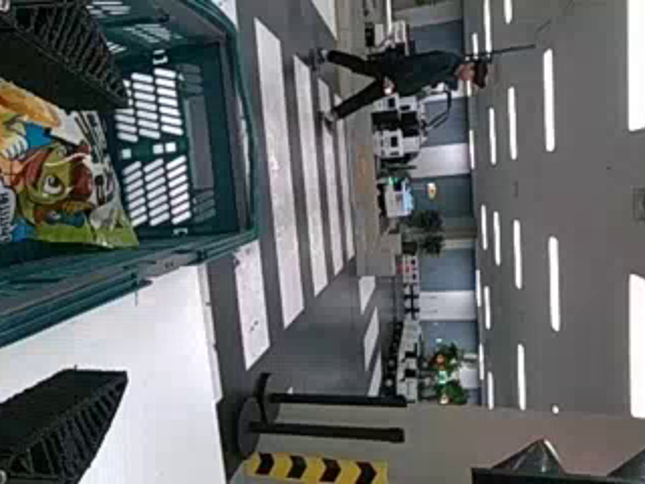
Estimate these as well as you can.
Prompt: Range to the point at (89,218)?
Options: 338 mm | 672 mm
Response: 338 mm

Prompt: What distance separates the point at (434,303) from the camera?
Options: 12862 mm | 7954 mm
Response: 12862 mm

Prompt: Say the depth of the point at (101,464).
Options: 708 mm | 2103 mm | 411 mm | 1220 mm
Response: 411 mm

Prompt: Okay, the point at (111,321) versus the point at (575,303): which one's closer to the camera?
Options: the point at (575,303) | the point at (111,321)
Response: the point at (111,321)

